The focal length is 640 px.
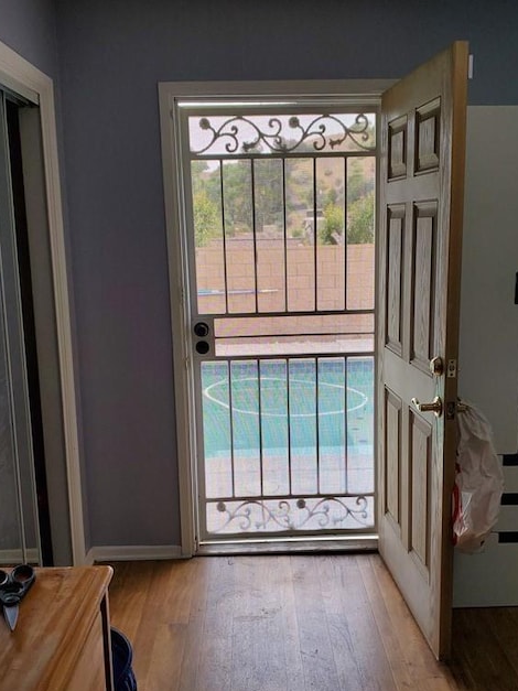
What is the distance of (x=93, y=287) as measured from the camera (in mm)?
2846

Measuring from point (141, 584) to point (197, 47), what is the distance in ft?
7.49

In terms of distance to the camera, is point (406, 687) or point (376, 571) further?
point (376, 571)

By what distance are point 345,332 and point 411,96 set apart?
1.09 meters

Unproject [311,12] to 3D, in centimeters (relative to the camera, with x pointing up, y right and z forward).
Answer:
(137, 22, 268)

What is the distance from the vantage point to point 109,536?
9.82ft

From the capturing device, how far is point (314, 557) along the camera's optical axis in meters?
2.97

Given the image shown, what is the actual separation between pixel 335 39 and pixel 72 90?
1.11 metres

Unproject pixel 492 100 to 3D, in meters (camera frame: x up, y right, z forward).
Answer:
(1.05, 1.00, 2.74)

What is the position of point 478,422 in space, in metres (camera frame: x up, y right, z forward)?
(-0.27, 0.76, 2.18)

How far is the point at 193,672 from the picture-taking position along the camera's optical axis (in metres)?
2.20

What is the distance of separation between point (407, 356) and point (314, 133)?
110cm

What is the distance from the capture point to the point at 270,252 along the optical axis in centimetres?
290

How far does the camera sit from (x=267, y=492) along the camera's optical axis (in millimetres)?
3071

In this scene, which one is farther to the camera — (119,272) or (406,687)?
(119,272)

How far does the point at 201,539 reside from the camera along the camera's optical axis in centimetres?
308

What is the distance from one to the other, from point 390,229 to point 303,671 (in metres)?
1.70

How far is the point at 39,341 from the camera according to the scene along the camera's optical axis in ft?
8.51

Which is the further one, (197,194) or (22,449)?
(197,194)

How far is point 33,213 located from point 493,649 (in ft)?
7.73

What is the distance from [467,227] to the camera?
2.29m
